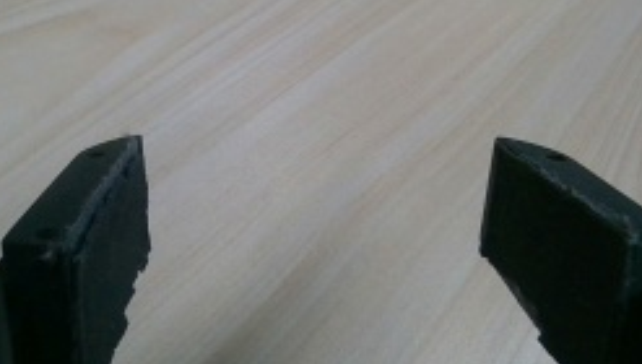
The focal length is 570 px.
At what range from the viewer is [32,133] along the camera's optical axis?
15.7 cm

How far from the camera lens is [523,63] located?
0.810ft

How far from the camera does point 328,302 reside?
160 mm

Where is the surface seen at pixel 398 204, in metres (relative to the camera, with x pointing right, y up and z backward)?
(0.025, -0.007, -0.186)

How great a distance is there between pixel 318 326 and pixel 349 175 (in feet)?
0.17

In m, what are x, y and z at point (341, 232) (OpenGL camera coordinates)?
(0.006, -0.015, -0.173)

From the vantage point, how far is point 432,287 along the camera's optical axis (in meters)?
0.17

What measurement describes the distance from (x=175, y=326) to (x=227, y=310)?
0.01m

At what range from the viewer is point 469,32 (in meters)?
0.25

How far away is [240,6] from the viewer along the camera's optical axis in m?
0.21

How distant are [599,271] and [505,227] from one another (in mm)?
23

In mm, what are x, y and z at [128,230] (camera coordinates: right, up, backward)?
(-30, -7, -85)

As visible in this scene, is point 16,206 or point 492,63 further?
point 492,63

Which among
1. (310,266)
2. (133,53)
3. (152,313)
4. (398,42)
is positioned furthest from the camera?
(398,42)

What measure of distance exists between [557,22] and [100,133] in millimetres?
217

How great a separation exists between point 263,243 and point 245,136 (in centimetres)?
3.8

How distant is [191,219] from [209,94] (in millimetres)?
47

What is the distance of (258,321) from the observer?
0.494 feet

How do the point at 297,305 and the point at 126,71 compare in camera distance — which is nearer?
the point at 297,305

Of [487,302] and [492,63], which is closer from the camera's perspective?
[487,302]

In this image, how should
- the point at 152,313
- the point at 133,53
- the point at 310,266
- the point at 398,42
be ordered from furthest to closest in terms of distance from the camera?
the point at 398,42, the point at 133,53, the point at 310,266, the point at 152,313

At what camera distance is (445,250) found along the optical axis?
0.18 meters

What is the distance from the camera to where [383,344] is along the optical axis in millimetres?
159
